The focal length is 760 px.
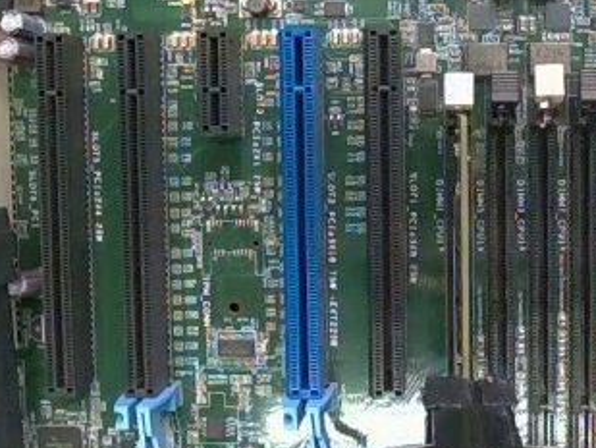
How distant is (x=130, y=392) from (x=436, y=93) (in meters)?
0.105

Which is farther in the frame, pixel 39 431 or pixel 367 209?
pixel 39 431

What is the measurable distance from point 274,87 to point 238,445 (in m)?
0.093

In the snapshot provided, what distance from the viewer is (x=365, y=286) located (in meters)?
0.195

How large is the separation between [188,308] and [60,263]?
0.110 feet

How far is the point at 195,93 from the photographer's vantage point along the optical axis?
0.197 m

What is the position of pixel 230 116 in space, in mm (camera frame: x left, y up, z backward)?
(16, 26, -188)

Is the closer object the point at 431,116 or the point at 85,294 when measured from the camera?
the point at 431,116

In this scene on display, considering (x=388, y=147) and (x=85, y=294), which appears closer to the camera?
(x=388, y=147)

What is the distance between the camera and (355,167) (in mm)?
191

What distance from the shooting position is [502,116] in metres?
0.170

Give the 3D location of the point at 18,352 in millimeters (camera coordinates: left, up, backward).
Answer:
(72, -33, -216)

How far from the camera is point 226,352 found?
0.670 feet

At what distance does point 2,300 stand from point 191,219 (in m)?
0.048

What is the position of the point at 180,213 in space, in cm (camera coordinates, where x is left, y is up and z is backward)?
(2.9, 0.3, -20.2)

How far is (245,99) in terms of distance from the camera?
19.5 cm

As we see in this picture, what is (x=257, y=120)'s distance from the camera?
19.5cm

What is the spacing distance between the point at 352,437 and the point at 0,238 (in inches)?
3.88

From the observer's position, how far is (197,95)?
0.191 metres

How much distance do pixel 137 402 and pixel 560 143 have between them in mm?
121

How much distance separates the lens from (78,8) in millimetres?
200
